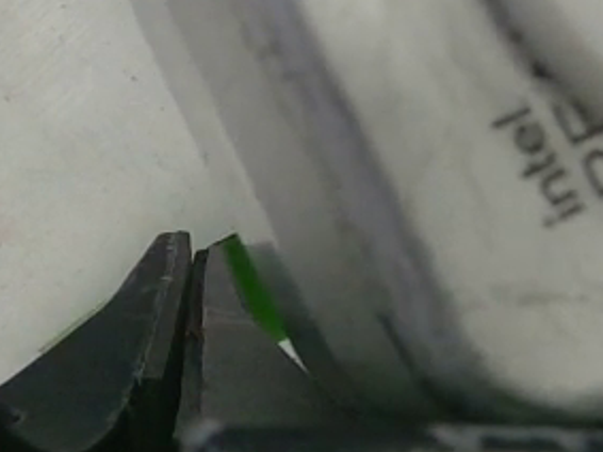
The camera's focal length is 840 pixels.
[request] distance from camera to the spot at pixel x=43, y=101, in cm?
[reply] 28.6
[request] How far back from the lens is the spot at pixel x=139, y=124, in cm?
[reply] 30.2
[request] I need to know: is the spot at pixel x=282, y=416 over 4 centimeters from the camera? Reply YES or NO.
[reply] YES
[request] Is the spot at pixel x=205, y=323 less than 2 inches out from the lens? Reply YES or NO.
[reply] NO
